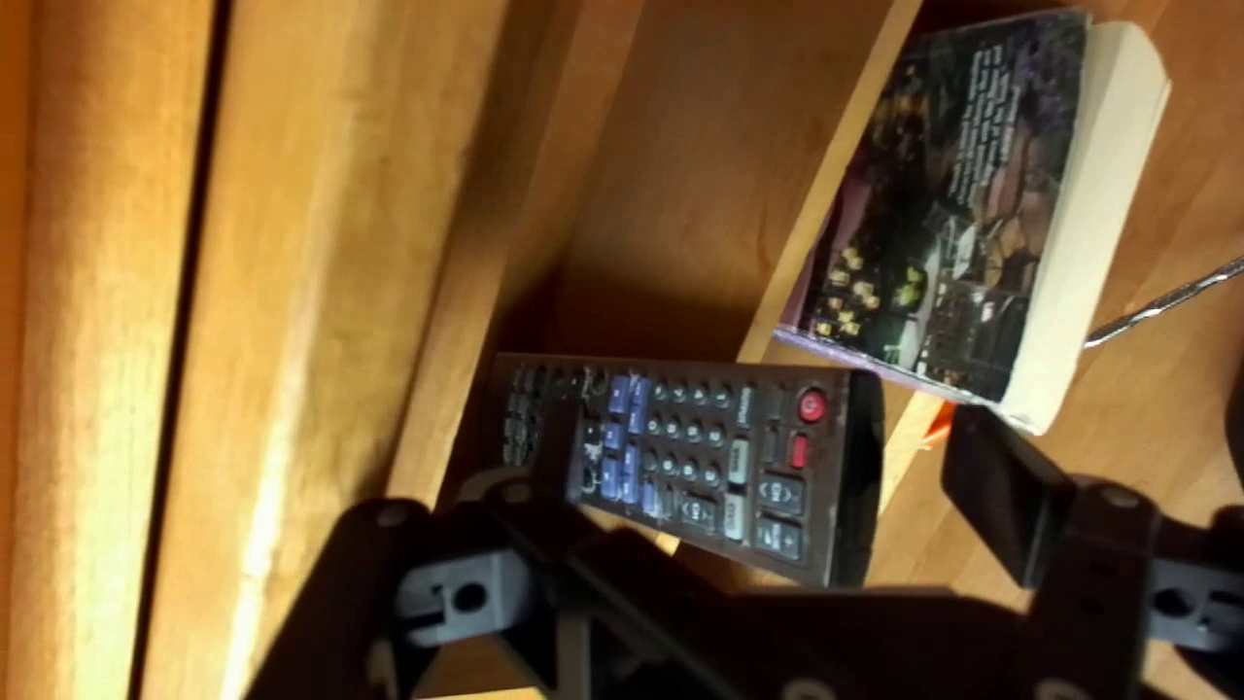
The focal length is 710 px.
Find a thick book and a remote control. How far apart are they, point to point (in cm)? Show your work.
Thick book: at (948, 290), depth ≈ 21.6 cm
Remote control: at (727, 450), depth ≈ 18.4 cm
Difference across the image ≈ 8.4 cm
Depth difference = 21.6 - 18.4 = 3.2 cm
Straight-line distance = sqrt(difference across the image^2 + depth difference^2) = sqrt(8.4^2 + 3.2^2) = 9.0 cm
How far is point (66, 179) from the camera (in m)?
0.10
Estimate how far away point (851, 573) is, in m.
0.16
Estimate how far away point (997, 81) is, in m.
0.20
